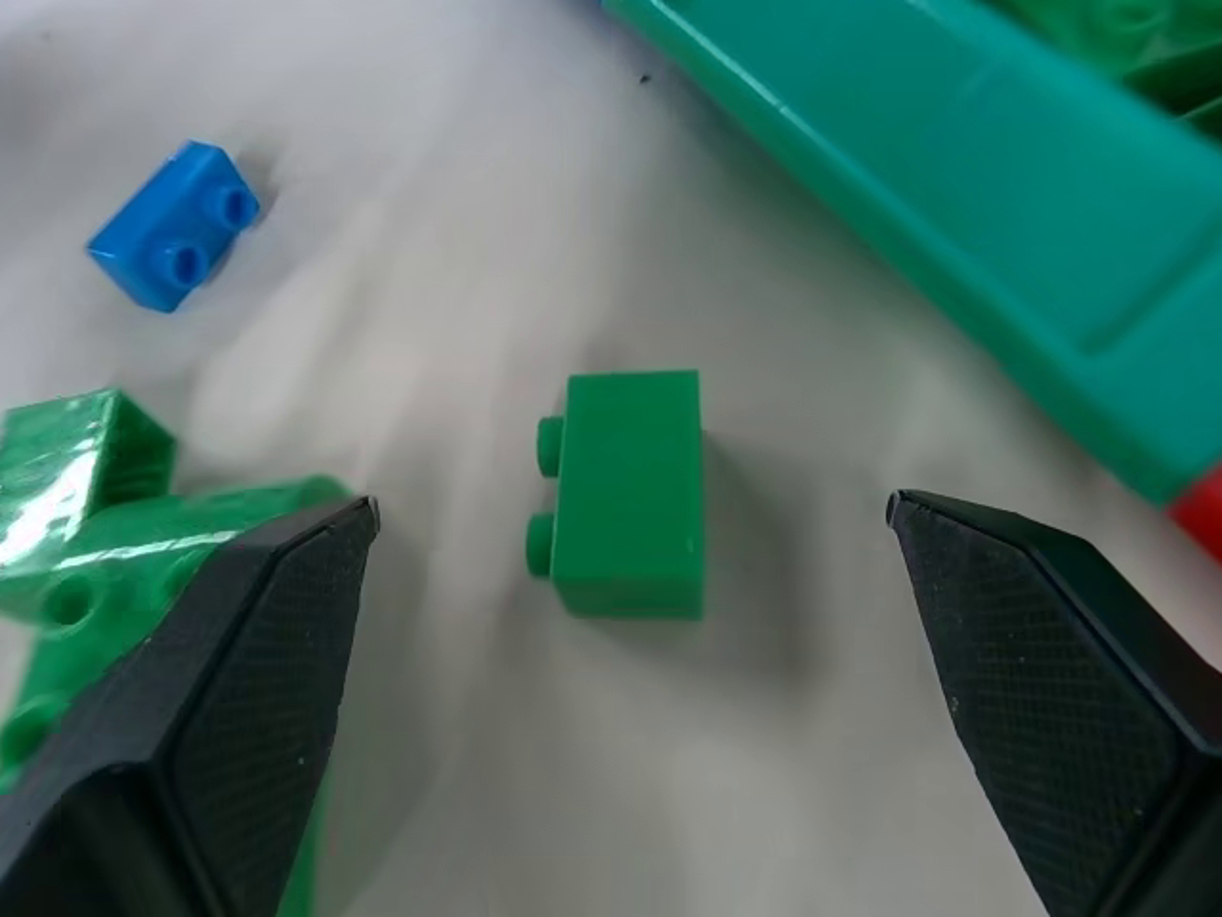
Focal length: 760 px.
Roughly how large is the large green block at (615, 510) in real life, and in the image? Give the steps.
Physical span ≈ 3.2 cm
Opposite edges: (615, 375), (615, 616)
Apparent span = 616 - 375 = 241 px
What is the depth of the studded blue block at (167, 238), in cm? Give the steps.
Physical span ≈ 3.1 cm
Opposite edges: (120, 286), (236, 170)
Apparent span = √((236 - 120)² + (286 - 170)²) = 164 px
Depth = focal length · physical span / apparent span = 760 · 3.1 / 164 = 14.4 cm
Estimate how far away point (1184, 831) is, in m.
0.056
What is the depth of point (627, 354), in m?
0.126
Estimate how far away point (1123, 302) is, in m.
0.079
